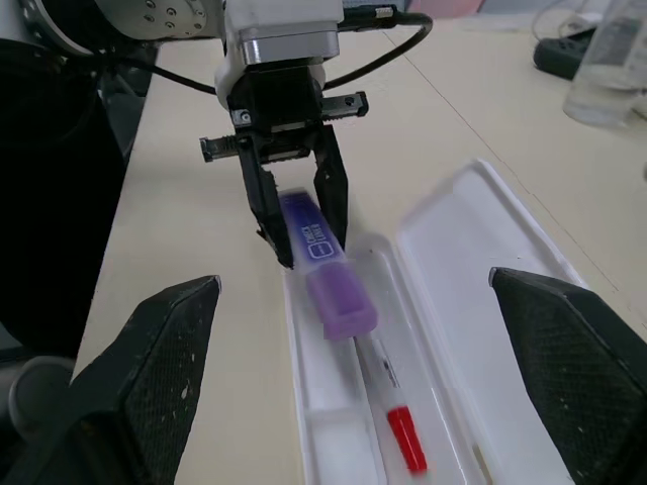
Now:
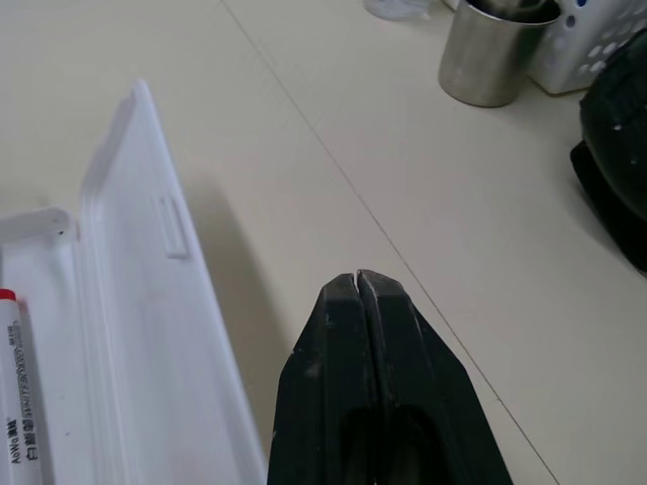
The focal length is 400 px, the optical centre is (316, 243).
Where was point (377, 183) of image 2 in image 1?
[589, 243]
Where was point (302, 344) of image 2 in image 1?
on the gripper
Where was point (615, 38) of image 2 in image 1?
out of view
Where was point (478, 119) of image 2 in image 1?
out of view
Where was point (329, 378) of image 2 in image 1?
on the gripper
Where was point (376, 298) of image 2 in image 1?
on the gripper
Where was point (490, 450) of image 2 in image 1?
on the gripper
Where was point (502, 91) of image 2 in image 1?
out of view
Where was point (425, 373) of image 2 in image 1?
on the gripper
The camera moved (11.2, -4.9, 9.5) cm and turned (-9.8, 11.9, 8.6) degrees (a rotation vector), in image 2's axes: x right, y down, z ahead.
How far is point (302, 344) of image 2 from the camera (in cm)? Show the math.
Same point in image 1: it moves with the camera, so can't triangulate
Estimated depth ≈ 7.2 cm
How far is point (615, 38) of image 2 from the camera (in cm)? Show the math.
Same point in image 1: out of view, so can't triangulate
Estimated depth ≈ 29.4 cm
